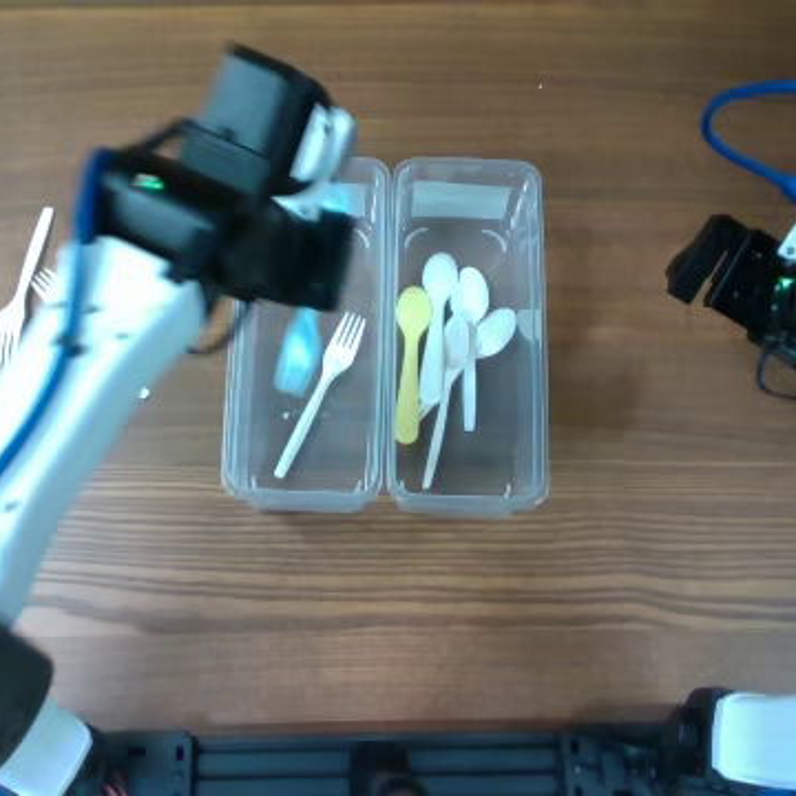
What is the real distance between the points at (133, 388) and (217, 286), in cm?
7.1
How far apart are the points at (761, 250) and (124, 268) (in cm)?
48.4
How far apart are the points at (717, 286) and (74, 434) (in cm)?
49.5
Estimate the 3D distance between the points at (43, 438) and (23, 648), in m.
0.091
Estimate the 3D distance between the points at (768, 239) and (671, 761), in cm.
38.1
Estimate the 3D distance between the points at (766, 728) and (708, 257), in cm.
33.3
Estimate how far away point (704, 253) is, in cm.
74.7
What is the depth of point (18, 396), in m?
0.442
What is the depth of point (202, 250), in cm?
47.4
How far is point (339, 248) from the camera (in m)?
0.648
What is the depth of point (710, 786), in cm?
73.9
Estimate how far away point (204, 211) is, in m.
0.483
